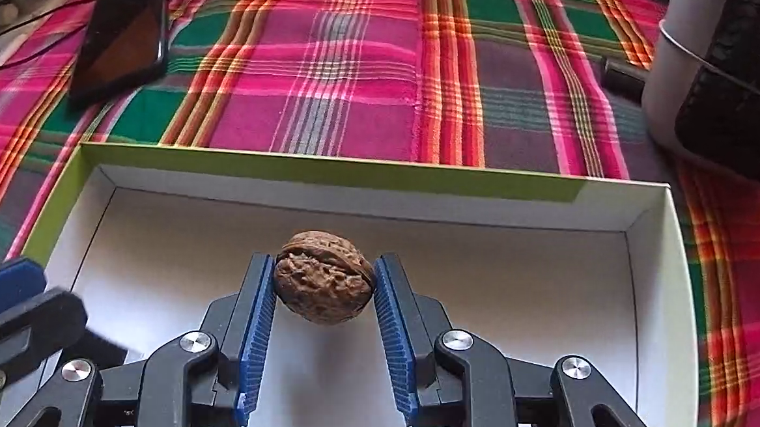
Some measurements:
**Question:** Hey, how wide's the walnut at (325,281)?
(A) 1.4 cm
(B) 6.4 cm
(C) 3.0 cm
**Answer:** C

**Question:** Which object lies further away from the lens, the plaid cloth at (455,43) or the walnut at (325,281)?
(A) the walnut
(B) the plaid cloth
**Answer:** B

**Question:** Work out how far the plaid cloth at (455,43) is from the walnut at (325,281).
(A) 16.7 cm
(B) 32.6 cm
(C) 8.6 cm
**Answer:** A

